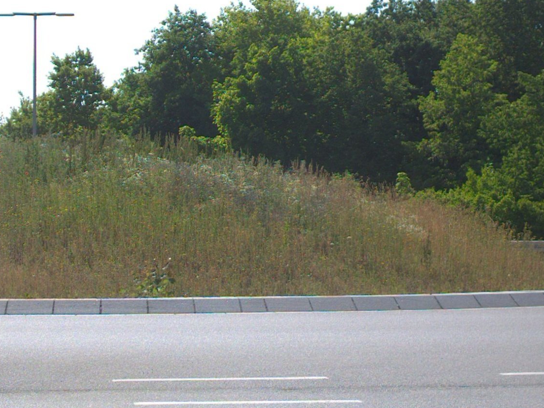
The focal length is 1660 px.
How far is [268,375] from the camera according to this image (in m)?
12.5

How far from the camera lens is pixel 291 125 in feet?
230

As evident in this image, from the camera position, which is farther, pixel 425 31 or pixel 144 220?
pixel 425 31

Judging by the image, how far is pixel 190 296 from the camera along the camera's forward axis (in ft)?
63.8

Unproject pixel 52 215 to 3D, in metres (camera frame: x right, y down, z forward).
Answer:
(-3.48, 0.18, 26.19)

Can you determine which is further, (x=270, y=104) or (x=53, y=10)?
(x=270, y=104)

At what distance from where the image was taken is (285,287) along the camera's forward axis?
23.0 metres

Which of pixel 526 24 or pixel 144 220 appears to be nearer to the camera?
pixel 144 220

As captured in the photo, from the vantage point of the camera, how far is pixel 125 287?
22.4 meters

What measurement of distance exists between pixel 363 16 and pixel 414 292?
6029 centimetres

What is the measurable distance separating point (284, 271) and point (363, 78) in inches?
1941

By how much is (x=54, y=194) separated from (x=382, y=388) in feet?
52.3

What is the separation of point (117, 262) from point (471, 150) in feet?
152

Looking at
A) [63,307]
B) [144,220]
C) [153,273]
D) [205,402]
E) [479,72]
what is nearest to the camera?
[205,402]

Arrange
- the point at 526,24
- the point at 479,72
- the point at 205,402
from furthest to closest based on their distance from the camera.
the point at 526,24 → the point at 479,72 → the point at 205,402

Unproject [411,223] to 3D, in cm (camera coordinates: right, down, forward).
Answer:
(217, 30, 2594)

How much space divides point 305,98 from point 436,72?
6403 mm

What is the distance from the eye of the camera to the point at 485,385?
12.1 metres

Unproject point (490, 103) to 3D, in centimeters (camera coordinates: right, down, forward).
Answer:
(888, -405, 6782)

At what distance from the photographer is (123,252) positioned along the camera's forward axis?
24.4m

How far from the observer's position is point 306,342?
15.0 m

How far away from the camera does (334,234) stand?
25.5 metres

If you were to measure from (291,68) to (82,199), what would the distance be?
146 ft
